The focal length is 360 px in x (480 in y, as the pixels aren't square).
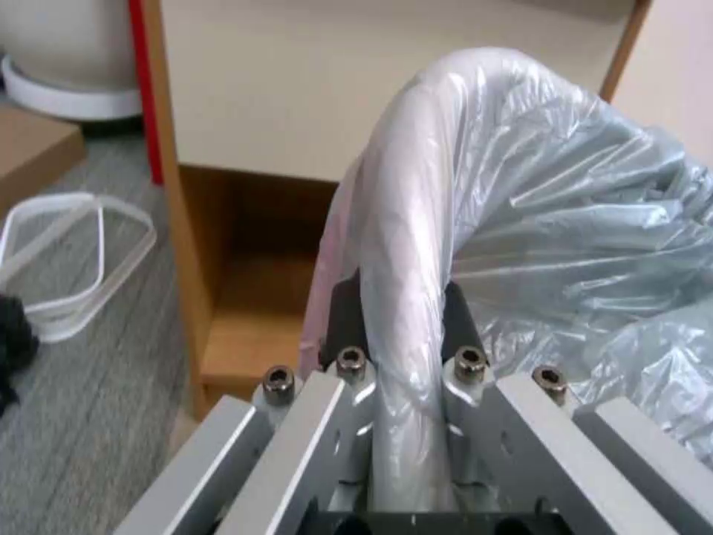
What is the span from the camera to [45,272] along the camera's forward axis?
24.40 inches

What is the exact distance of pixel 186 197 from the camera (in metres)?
0.34

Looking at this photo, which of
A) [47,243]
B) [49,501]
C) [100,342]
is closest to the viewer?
[49,501]

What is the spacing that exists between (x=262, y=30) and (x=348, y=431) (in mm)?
253

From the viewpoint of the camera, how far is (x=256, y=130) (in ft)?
0.99

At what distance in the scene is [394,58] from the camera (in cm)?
28.5

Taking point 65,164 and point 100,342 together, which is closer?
point 100,342

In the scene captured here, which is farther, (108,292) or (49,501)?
(108,292)

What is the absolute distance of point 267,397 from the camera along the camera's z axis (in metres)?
0.10

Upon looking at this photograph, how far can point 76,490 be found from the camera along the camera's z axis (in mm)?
403

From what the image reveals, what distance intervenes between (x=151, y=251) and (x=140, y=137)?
0.40 metres

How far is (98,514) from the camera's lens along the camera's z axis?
0.39m

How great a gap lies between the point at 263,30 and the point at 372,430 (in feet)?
0.82

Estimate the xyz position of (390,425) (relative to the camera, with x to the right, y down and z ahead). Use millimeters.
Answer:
(9, 30, 93)

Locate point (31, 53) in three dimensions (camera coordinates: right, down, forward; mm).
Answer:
(-728, -359, 800)

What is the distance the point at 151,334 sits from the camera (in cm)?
55.8

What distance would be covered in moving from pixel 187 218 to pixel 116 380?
0.896 ft

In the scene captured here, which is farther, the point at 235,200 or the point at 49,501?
the point at 235,200

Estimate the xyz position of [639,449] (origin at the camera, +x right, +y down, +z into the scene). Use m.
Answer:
(0.056, 0.027, 0.070)

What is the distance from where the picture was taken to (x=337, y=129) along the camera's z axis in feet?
1.01

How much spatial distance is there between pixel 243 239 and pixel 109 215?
0.33 meters

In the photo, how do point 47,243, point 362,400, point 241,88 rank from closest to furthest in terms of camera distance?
point 362,400 < point 241,88 < point 47,243

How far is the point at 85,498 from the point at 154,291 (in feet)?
0.90
